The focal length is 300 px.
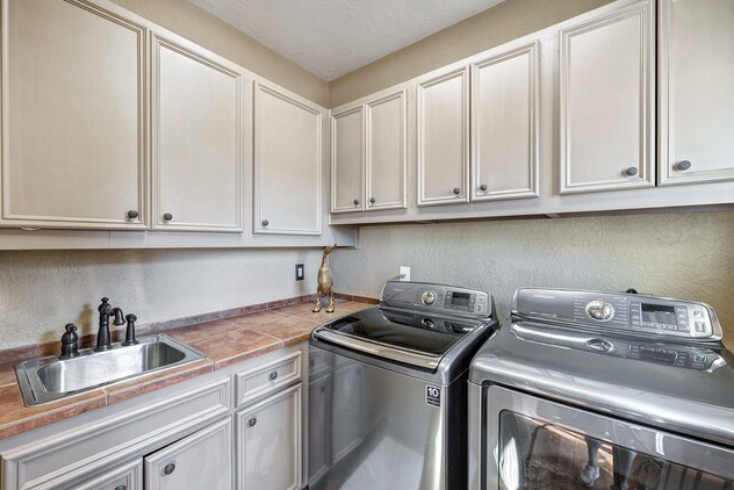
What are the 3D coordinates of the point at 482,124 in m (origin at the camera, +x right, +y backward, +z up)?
(0.57, -1.49, 0.60)

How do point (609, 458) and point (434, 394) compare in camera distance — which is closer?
point (609, 458)

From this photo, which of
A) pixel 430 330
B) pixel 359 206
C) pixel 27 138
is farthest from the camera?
pixel 359 206

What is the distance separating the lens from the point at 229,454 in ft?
4.11

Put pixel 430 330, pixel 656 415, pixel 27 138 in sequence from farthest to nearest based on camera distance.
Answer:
pixel 430 330 > pixel 27 138 > pixel 656 415

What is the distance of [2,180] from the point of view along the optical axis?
0.96 m

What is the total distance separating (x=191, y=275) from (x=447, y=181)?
1524 millimetres

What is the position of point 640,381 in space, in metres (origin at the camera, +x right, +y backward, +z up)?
(0.76, -0.84, -0.38)

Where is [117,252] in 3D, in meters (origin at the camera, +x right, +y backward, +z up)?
(-1.20, -1.46, -0.04)

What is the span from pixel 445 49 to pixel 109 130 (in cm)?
185

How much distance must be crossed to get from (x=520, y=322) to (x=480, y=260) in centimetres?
50

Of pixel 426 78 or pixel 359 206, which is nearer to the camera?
pixel 426 78

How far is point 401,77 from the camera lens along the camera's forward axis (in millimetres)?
2107

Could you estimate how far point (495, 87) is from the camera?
4.78ft

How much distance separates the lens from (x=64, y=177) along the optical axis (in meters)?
1.08

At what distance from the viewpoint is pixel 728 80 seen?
1.02 meters

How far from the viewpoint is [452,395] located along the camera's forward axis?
1109mm

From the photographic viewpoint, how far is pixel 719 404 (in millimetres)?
729

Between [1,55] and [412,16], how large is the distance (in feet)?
5.86

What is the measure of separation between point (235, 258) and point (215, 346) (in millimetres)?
691

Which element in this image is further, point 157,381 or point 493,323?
point 493,323

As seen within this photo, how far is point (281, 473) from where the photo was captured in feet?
4.79

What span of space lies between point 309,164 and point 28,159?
50.1 inches
